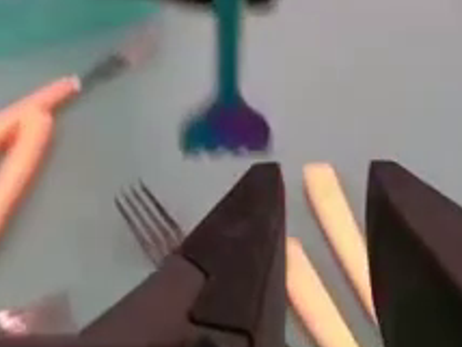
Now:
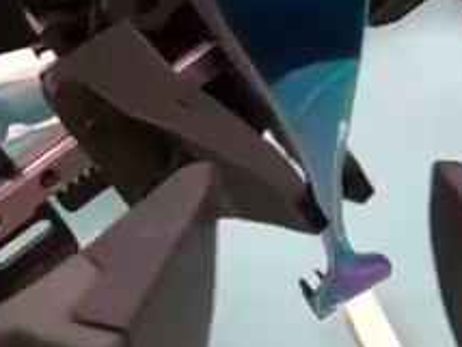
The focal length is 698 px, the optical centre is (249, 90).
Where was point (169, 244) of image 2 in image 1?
on the gripper
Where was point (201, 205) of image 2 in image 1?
on the gripper
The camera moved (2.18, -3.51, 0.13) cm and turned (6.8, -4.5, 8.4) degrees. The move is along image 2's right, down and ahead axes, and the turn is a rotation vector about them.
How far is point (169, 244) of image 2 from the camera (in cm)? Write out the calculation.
In image 1: it moves with the camera, so can't triangulate
Estimated depth ≈ 7.6 cm
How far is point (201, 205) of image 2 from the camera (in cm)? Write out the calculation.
In image 1: it moves with the camera, so can't triangulate
Estimated depth ≈ 9.1 cm
